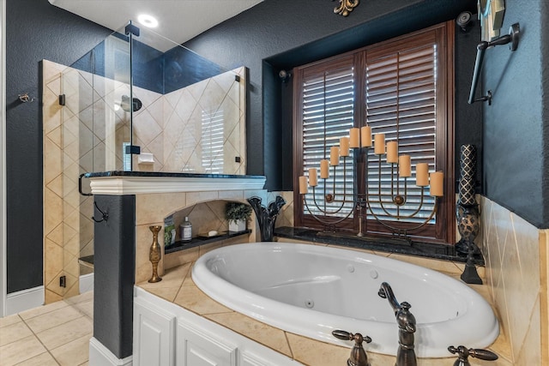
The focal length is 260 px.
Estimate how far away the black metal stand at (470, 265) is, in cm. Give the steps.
Edge pixels: (469, 242), (479, 284)
True size ≈ 21.6 cm
Apparent size = sqrt((479 - 469)^2 + (284 - 242)^2) = 43 px
Distance from the camera = focal length * true size / apparent size = 260 * 21.6 / 43 = 130.6 cm
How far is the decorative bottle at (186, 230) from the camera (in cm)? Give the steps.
Edge pixels: (186, 216), (185, 241)
True size ≈ 17.8 cm
Apparent size = sqrt((186 - 185)^2 + (241 - 216)^2) = 25 px
Distance from the camera = focal length * true size / apparent size = 260 * 17.8 / 25 = 185.1 cm
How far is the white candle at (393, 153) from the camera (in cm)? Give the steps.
Edge pixels: (391, 141), (392, 163)
True size ≈ 15.0 cm
Apparent size = sqrt((392 - 391)^2 + (163 - 141)^2) = 22 px
Distance from the camera = focal length * true size / apparent size = 260 * 15.0 / 22 = 177.3 cm
